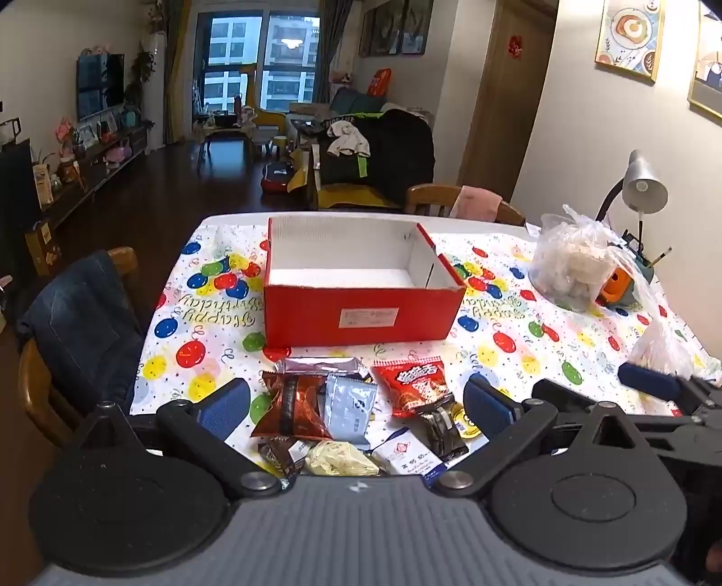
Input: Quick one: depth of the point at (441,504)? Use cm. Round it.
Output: Roughly 5 cm.
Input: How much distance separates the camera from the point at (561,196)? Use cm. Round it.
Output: Roughly 119 cm.
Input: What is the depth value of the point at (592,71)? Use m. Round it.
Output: Roughly 0.86 m.
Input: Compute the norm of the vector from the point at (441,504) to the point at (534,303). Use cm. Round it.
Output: Roughly 70 cm.
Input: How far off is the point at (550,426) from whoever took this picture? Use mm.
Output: Roughly 78 mm.
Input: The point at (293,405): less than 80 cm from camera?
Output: Yes.
